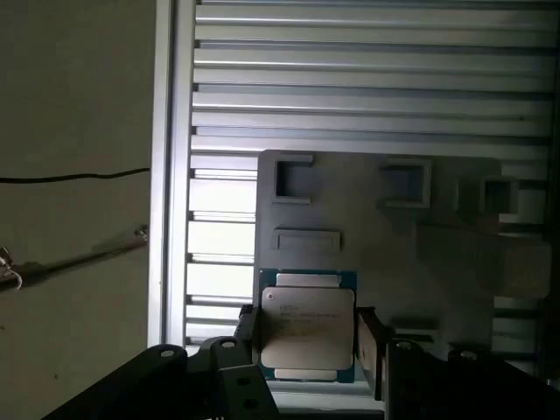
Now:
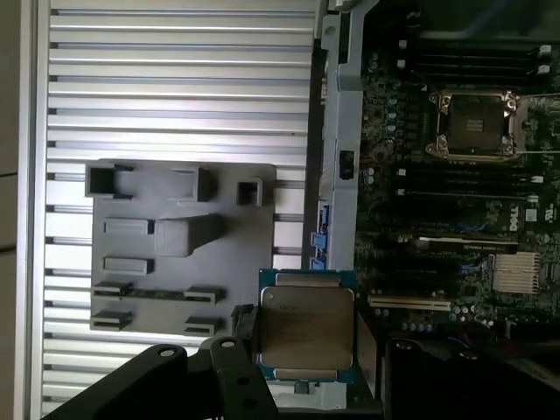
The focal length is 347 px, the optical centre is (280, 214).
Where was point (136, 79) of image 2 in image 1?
[313, 45]
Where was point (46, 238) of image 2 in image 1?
[187, 255]
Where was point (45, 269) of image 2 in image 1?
[186, 295]
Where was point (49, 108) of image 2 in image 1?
[194, 85]
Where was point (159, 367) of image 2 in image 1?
on the gripper
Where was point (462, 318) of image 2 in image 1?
out of view
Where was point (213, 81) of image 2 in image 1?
[419, 50]
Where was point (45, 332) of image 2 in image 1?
hidden
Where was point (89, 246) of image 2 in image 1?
[247, 266]
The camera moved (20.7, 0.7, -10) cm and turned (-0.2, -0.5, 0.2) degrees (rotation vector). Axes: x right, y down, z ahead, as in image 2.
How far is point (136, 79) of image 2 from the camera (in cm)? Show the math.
In image 1: (313, 45)
Lens distortion: small
Without the rotation = (313, 45) rotated by (0.2, 0.5, -0.2) degrees = (316, 43)
Shift in x = 316 - 136 = 180 px
Pixels from centre = 316 - 280 = 36 px
Depth = (focal length * move right - pixels from centre * move ahead) / shift = (347 * 20.7 - 36 * (-10)) / 180 = (7182.9 - (-360)) / 180 = 7542.9 / 180 = 41.9 cm
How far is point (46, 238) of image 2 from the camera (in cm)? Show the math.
In image 1: (187, 255)
Lens distortion: small
Without the rotation = (187, 255) rotated by (0.2, 0.5, -0.2) degrees = (190, 254)
Shift in x = 190 - 46 = 144 px
Pixels from centre = 190 - 280 = -90 px
Depth = (focal length * move right - pixels from centre * move ahead) / shift = (347 * 20.7 - (-90) * (-10)) / 144 = (7182.9 - 900) / 144 = 6282.9 / 144 = 43.6 cm
